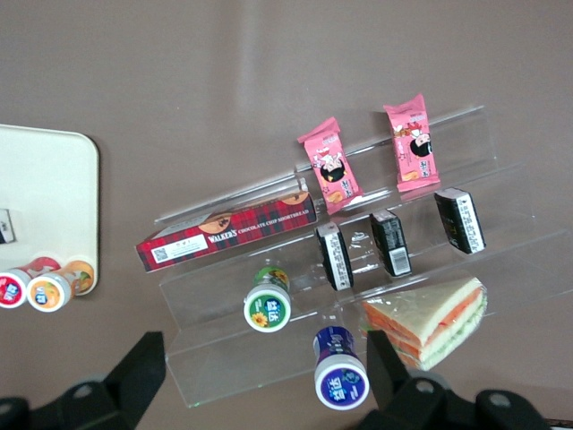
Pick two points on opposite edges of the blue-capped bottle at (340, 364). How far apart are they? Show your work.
Actual span ≈ 9.4 cm
Opposite edges: (340, 326), (342, 410)
Apparent span = √((342 - 340)² + (410 - 326)²) = 84 px
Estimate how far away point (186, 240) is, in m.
0.451
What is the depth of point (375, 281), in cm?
55.9
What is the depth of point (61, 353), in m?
0.604
